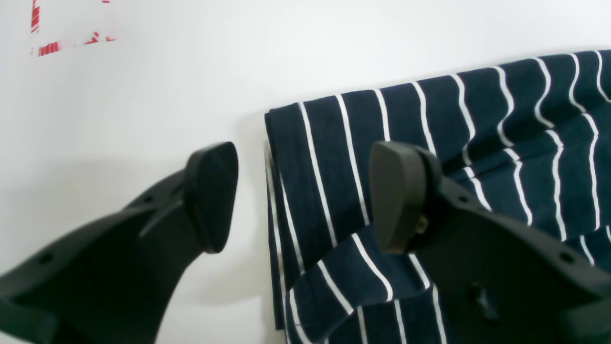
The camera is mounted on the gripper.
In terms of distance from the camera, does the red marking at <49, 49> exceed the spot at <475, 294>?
yep
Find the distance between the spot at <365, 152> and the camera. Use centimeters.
18.2 centimeters
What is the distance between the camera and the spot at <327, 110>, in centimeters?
18.2 centimeters
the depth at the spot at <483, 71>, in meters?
0.179 meters
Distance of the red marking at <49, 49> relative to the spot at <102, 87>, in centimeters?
5.9 centimeters
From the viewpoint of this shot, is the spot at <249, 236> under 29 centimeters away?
yep
